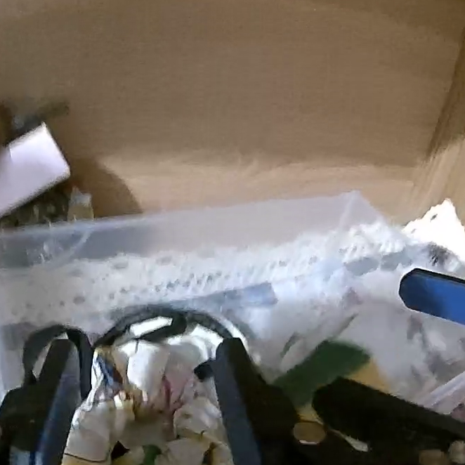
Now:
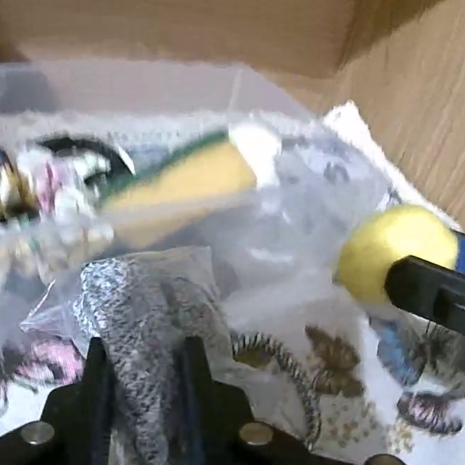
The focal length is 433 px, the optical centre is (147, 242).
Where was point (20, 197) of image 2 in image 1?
[135, 417]
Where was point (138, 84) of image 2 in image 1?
[245, 226]
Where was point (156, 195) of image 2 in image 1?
hidden
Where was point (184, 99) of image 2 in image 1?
[290, 232]
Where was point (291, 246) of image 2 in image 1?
hidden
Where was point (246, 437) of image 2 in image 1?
on the gripper
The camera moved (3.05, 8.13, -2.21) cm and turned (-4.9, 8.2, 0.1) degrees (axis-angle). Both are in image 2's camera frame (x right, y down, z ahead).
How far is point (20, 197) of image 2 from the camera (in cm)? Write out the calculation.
Same point in image 1: (135, 417)
Lens distortion: too large to triangulate
Estimated depth ≈ 19.8 cm
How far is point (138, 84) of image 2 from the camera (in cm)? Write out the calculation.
Same point in image 1: (245, 226)
Lens distortion: too large to triangulate
Estimated depth ≈ 30.3 cm
